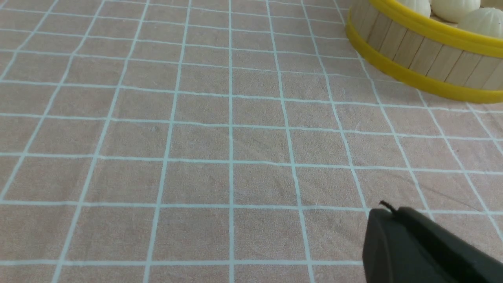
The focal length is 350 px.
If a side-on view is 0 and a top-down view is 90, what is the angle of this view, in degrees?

approx. 46 degrees

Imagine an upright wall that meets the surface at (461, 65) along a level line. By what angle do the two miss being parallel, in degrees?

approx. 1 degree

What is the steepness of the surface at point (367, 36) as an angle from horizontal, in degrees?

approx. 86 degrees

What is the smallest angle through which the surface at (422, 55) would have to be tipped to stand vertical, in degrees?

approx. 0 degrees

